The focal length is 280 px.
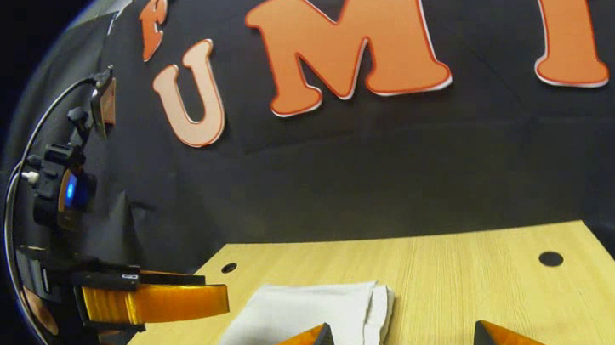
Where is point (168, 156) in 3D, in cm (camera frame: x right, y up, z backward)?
(-48.3, 7.7, -84.6)

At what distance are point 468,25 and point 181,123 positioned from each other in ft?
2.495

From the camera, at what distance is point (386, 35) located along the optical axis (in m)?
0.427

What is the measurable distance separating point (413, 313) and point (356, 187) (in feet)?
1.122

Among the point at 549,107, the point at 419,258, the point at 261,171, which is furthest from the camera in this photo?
the point at 261,171

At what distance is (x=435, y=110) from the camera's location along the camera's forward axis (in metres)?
0.461

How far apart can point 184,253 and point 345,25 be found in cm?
104.9

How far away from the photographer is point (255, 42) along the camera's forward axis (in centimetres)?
54.1

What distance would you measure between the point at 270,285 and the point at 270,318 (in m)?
0.144

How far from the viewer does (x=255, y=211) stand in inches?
31.85

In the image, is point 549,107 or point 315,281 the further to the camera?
point 315,281

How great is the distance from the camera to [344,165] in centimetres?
60.5

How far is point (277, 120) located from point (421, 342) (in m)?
0.575

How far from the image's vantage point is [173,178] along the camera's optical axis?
87.6cm

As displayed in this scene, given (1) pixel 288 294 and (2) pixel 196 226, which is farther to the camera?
(2) pixel 196 226

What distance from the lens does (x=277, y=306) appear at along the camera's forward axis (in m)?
0.473

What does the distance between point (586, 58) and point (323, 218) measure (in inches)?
29.89

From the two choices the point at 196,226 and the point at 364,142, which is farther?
the point at 196,226

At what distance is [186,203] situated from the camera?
0.907m

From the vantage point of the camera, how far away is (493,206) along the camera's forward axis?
0.495 metres

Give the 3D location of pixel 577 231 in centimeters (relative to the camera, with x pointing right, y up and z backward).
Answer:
(58.0, -12.9, -36.2)

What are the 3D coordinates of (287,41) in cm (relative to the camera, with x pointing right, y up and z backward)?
(-6.3, 30.6, -50.7)

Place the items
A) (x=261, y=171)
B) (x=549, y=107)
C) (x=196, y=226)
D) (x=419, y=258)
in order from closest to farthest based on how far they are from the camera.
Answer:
1. (x=549, y=107)
2. (x=419, y=258)
3. (x=261, y=171)
4. (x=196, y=226)
